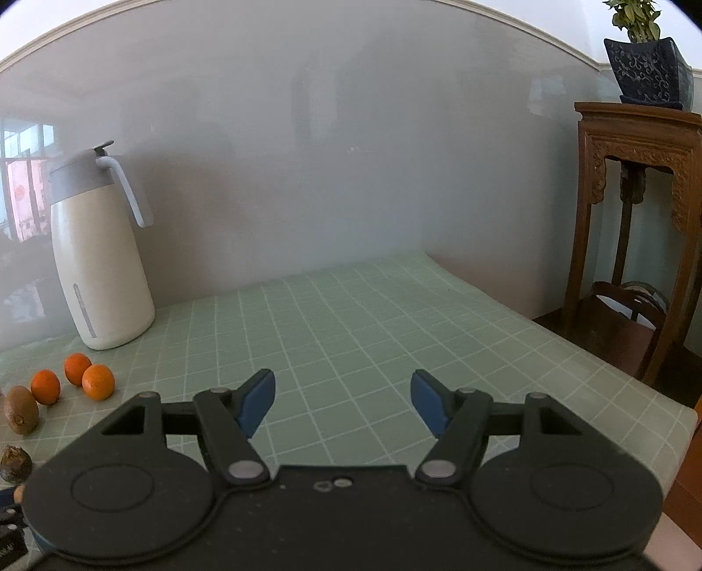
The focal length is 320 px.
The estimated depth of the surface at [138, 268] from the camera is thirty-nine centimetres.
The surface at [357, 336] sits thirty-six centimetres from the camera.
Of the surface at [342, 229] and the surface at [353, 449], the one farther from the camera is the surface at [342, 229].
The distance between the lens and the surface at [501, 335] is thirty-three centimetres.
The 3D distance between the surface at [501, 335] and the surface at [461, 417] comes to twenty-nine centimetres.
From the lens, the surface at [461, 417] is about eight centimetres away.
The distance from the surface at [182, 290] to the surface at [357, 336] is thirty-two centimetres.
